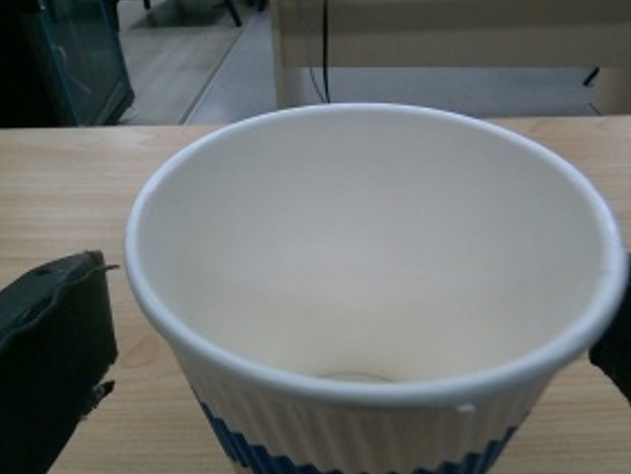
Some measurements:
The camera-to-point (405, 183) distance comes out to 11.5 cm.
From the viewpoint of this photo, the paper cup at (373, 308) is 13.3 cm away.
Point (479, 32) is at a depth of 129.9 cm.
